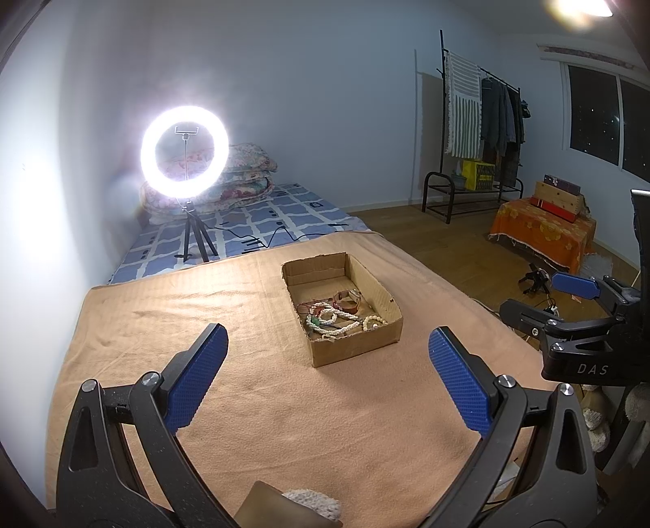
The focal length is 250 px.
- Suppose the clothes rack at (488,204) moved straight down the image without any sideways drift. Would it end up in the left half of the frame?
= no
- Is the left half of the image free of the tripod at (193,222)?
= no
- Facing the lens head-on, would the tripod at (193,222) be off to your right or left?
= right
